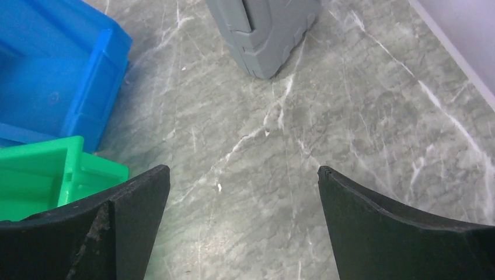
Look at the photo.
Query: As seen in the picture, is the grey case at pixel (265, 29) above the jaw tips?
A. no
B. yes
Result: B. yes
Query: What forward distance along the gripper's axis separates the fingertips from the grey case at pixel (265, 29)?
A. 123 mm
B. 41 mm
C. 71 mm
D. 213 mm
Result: A. 123 mm
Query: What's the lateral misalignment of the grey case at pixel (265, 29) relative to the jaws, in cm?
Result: Right 1.7 cm.
